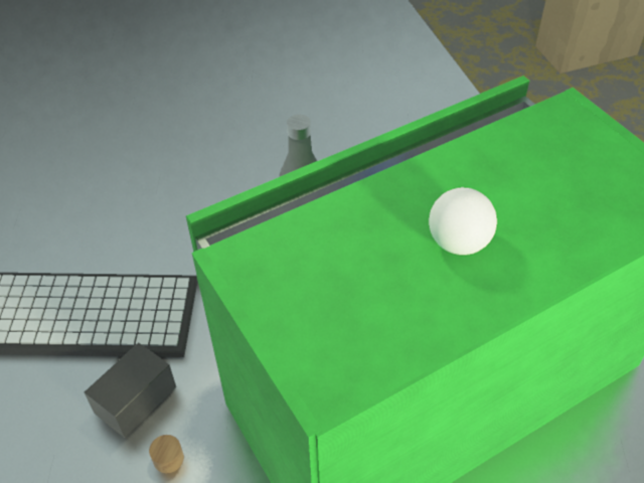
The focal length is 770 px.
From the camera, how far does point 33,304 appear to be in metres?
1.071

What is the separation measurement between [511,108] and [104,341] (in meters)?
0.606

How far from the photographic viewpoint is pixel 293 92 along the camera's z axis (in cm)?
139.2

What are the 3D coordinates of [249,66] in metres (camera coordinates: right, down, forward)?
(-0.135, -0.324, 1.442)

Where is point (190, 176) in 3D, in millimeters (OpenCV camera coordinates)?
(-211, -105, 1254)

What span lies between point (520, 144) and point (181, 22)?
0.907 metres

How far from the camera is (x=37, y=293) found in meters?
1.083

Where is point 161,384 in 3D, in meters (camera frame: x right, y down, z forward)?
(-0.199, 0.178, 0.966)

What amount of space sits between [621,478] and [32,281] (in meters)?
0.814

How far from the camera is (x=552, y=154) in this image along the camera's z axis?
843mm

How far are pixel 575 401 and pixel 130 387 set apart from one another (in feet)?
1.799

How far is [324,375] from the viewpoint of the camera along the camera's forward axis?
2.185ft

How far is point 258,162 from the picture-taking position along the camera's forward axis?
4.177ft

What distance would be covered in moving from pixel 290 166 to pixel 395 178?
23.8 centimetres

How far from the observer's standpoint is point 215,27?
60.10 inches

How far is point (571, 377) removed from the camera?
34.86 inches

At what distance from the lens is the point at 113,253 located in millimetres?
1151

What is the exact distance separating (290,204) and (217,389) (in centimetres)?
28.7
